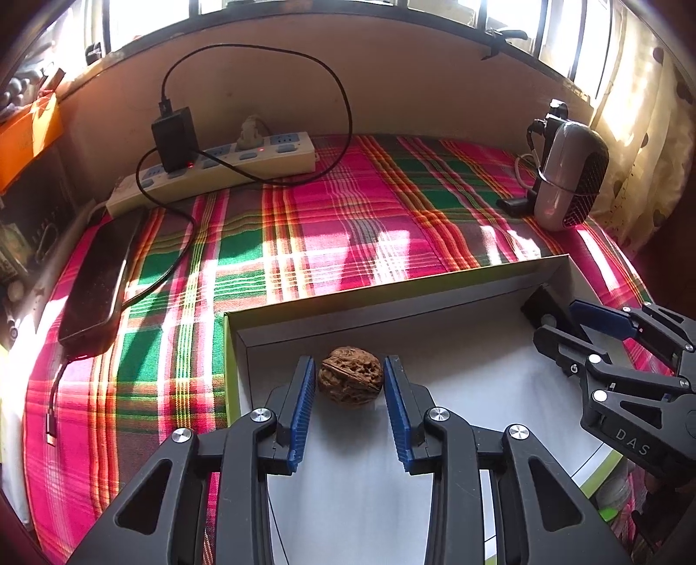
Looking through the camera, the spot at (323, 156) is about 292 mm away.
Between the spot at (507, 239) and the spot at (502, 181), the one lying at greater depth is the spot at (502, 181).
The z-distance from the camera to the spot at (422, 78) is 290 mm.
